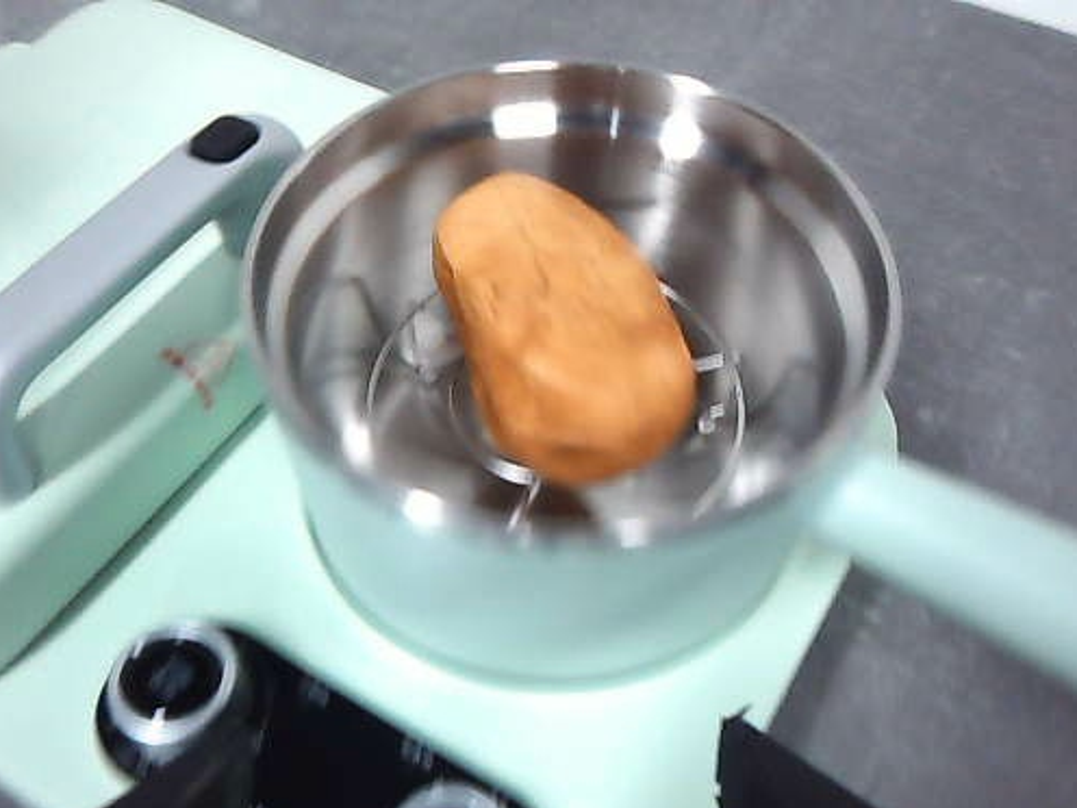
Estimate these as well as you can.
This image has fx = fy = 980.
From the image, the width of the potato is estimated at 2 inches.
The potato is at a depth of 9 inches.
